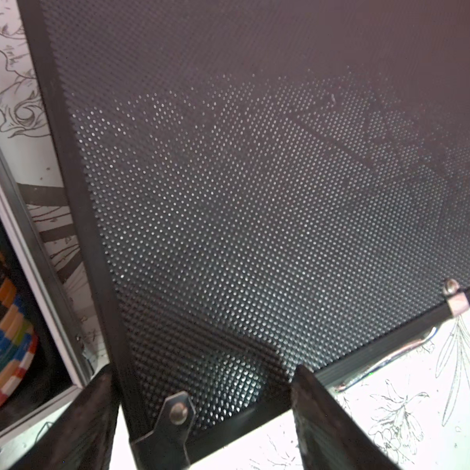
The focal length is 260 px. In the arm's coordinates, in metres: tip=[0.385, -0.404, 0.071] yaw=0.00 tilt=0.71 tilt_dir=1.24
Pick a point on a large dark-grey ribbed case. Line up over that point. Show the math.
Large dark-grey ribbed case: pixel (311, 157)
Going straight down, the gripper lands at: (206, 379)
Offset right in the image ~ 0.043 m
Offset up in the image ~ 0.080 m
Image right, in the arm's axes = (cos(yaw), sin(yaw)) = (cos(0.00), sin(0.00)) = (1.000, 0.000)
Image up, in the arm's axes = (-sin(yaw), cos(yaw)) = (0.000, 1.000)
Move = offset right * image right + offset up * image up = 0.043 * (1.000, 0.000) + 0.080 * (0.000, 1.000) = (0.043, 0.080) m
Target = tip + move = (0.385, -0.404) + (0.043, 0.080) = (0.428, -0.324) m
Length of the move = sqrt(0.043**2 + 0.080**2) = 0.091 m
Lined up before moving (within 0.02 m)? 0.091 >= 0.02, so no
